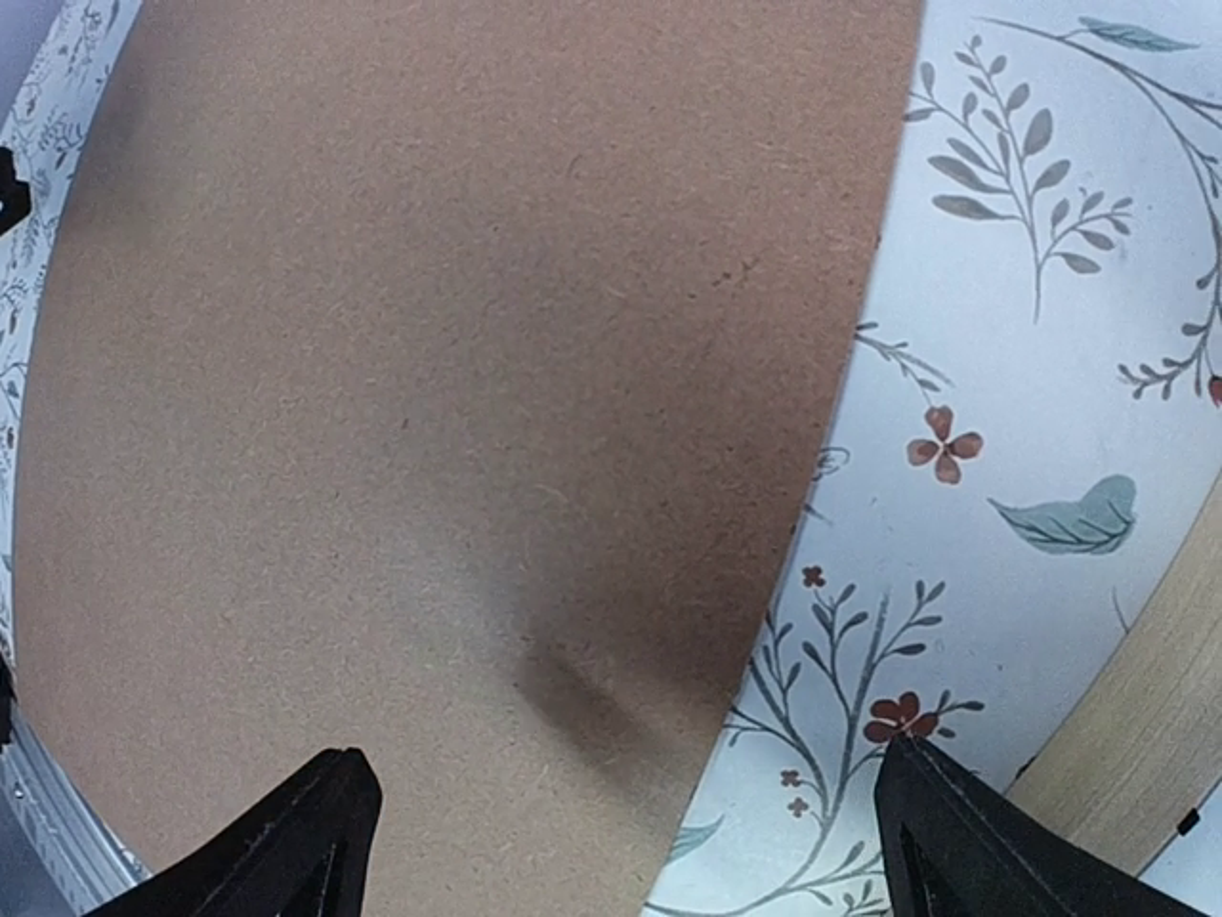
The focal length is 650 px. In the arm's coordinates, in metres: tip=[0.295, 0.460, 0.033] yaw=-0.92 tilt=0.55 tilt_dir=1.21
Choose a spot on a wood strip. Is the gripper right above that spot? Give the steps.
Wood strip: at (1131, 759)
Going straight down, the gripper lands at: (659, 736)
Gap right in the picture: about 0.092 m
Gap up in the picture: about -0.006 m
Picture right, in the arm's axes = (cos(yaw), sin(yaw)) = (cos(-0.92), sin(-0.92)) = (0.606, -0.796)
Picture up, in the arm's axes = (-sin(yaw), cos(yaw)) = (0.796, 0.606)
Move = gap right * picture right + gap up * picture up = 0.092 * (0.606, -0.796) + (-0.006) * (0.796, 0.606) = (0.051, -0.077) m
Target = tip + move = (0.295, 0.460) + (0.051, -0.077) = (0.346, 0.383) m
Length of the move = sqrt(0.051^2 + (-0.077)^2) = 0.092 m
Lined up (within 0.02 m)? 0.092 >= 0.02, so no
